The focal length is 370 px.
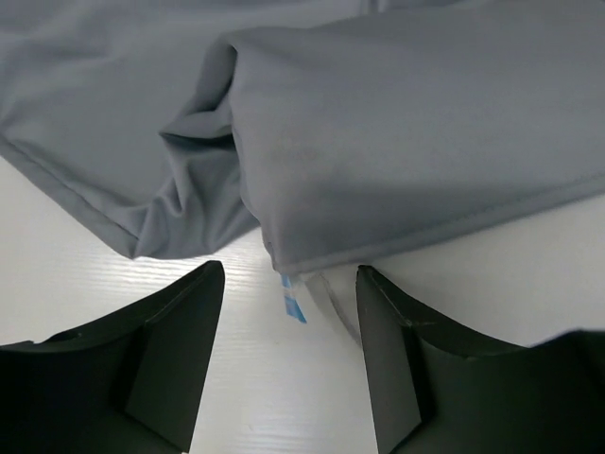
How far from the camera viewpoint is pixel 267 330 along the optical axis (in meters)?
0.321

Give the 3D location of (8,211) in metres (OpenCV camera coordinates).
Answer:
(-0.263, -0.017, 0.329)

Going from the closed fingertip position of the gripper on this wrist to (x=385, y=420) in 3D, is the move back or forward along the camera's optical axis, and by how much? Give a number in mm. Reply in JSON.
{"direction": "back", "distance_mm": 53}

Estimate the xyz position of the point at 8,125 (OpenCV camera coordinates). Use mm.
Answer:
(-255, -91, 319)

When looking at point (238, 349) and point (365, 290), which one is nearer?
point (365, 290)

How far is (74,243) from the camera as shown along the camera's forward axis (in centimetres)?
32.8

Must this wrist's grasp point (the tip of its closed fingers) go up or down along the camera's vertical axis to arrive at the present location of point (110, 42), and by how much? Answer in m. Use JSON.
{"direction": "up", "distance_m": 0.179}

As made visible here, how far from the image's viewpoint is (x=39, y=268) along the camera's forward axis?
0.326m

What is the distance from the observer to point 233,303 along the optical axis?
32.3cm

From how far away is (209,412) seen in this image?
31.3cm

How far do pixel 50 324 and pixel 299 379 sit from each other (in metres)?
0.223

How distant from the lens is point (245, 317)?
0.322 m

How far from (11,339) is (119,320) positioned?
0.323 m

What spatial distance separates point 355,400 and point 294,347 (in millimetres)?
69

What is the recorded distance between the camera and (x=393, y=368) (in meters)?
0.088

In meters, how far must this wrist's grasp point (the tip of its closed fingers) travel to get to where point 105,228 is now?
0.225

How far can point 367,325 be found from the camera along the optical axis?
0.123 meters

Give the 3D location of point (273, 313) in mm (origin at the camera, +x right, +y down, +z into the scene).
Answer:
(-25, 72, 322)

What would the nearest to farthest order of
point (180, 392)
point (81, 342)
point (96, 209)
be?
point (81, 342), point (180, 392), point (96, 209)

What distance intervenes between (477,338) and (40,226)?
371 mm

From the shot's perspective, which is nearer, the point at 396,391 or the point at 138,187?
the point at 396,391

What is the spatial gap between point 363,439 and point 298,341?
9.9cm

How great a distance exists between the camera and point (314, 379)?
1.040 ft

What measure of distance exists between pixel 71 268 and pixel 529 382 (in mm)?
367

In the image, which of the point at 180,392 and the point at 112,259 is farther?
the point at 112,259

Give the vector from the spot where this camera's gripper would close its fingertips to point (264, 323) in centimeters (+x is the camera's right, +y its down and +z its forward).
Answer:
(-2.7, 6.3, 17.2)

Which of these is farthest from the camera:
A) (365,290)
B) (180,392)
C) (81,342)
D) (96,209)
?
(96,209)
